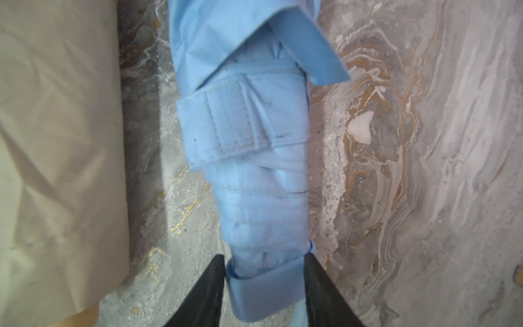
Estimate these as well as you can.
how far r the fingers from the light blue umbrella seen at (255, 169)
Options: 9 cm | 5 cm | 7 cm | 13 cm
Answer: 5 cm
